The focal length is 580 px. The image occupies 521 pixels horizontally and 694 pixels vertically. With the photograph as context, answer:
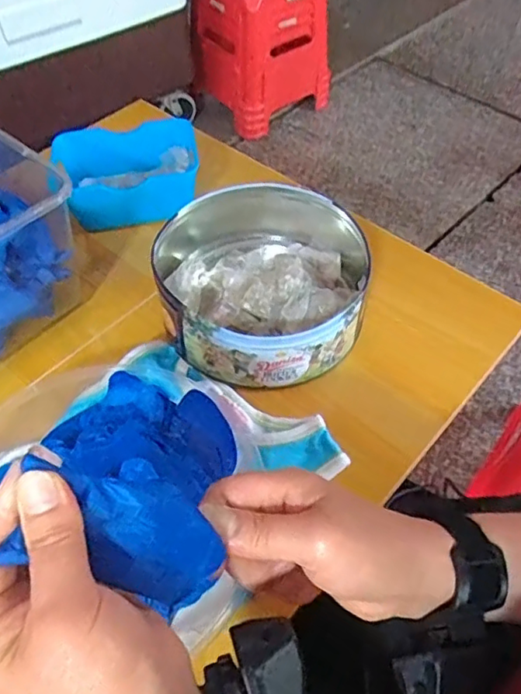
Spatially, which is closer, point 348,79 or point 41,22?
point 41,22

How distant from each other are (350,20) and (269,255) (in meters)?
1.548

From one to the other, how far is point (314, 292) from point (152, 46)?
1.030 meters

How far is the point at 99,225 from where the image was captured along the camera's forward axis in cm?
60.1

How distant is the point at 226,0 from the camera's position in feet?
4.153

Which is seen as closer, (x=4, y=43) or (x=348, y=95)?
(x=4, y=43)

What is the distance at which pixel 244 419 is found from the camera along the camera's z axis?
1.563 ft

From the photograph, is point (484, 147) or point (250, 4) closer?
point (250, 4)

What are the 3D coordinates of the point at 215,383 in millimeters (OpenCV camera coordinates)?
(-38, 31, 500)

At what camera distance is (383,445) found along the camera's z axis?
47.3cm

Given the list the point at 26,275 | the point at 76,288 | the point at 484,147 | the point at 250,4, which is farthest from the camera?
the point at 484,147

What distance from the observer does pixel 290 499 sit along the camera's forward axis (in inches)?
12.29

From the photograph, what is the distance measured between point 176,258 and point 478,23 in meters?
1.491

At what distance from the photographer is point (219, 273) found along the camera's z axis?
1.756 feet

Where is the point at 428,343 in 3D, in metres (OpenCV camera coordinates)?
(0.154, -0.003, 0.534)

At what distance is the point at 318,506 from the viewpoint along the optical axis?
30.0 centimetres

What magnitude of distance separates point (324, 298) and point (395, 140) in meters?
1.077

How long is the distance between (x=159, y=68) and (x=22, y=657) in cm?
134.1

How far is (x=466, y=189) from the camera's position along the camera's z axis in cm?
134.5

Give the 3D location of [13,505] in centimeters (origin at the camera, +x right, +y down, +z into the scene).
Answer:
(-10.3, 6.6, 24.8)

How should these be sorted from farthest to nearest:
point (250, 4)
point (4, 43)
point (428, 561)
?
point (250, 4) > point (4, 43) > point (428, 561)

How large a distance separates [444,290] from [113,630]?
1.412ft

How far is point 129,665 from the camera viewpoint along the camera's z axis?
0.228 m
